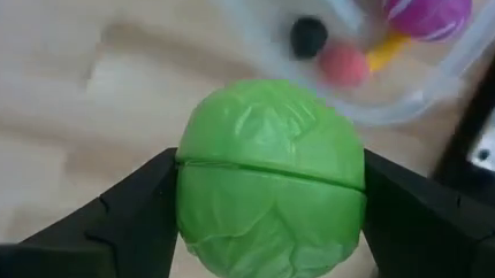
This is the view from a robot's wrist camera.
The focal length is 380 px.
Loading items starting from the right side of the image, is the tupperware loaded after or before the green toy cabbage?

before

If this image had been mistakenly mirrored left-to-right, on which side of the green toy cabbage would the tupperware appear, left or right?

left

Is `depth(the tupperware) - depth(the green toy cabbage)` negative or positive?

positive

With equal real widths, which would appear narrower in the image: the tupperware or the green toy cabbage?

the tupperware

